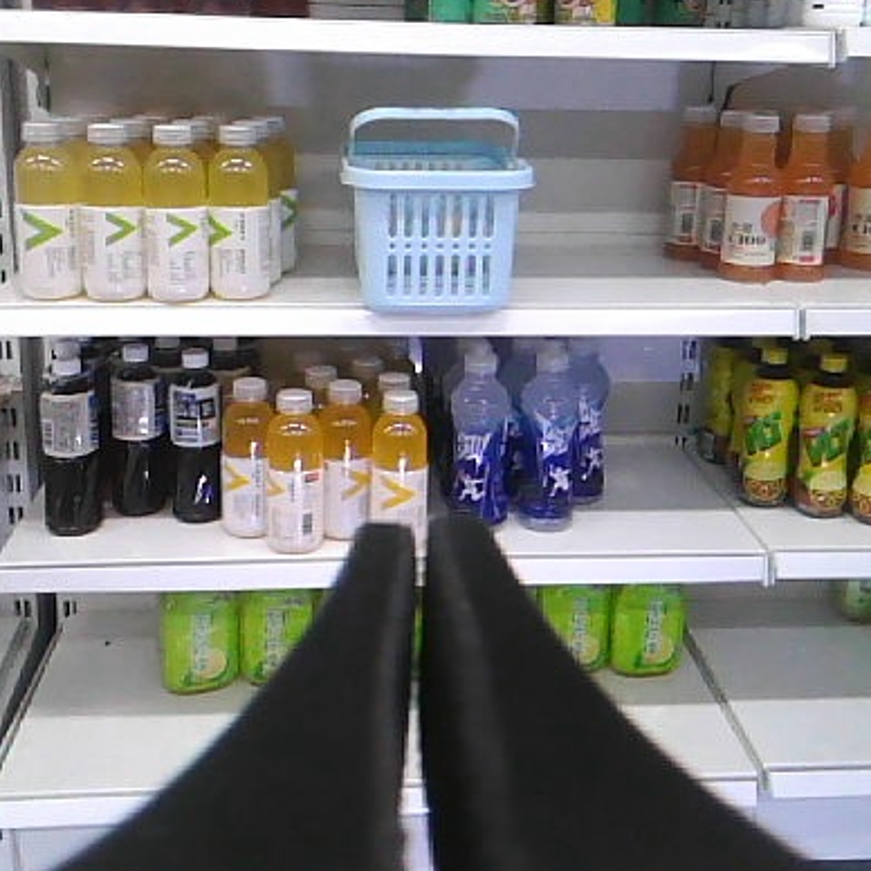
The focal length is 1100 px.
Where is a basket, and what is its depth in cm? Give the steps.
Location: (436, 230)
Opposite edges: (353, 212), (519, 212)
Size in the image = 519 − 353 = 166 px
Real size ≈ 14.5 cm
Distance = focal length × real size / size in the image = 1100 × 14.5 / 166 = 96.1 cm
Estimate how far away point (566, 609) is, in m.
1.23
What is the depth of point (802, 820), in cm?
133.8
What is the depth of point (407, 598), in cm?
8.0
